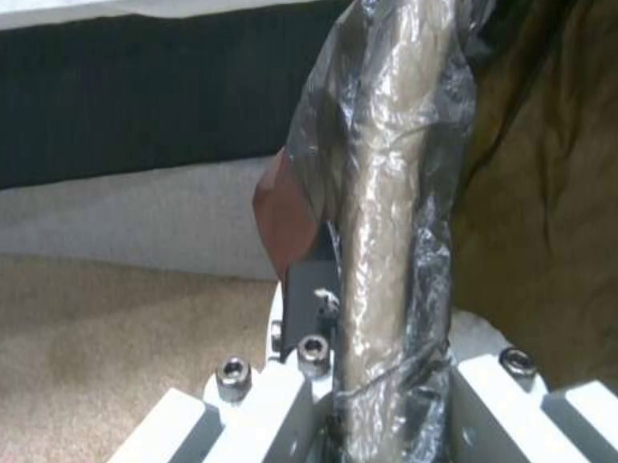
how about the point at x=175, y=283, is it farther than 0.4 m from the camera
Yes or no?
Yes
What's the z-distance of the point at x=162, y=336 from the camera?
0.515 m
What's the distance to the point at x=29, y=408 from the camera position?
0.461 m
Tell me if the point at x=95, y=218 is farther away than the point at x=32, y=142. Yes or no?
Yes
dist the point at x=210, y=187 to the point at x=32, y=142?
0.169 m
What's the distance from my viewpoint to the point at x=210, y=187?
0.435 m
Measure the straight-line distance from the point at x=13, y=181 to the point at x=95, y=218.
0.126 m
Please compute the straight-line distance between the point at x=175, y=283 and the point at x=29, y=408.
0.211 m
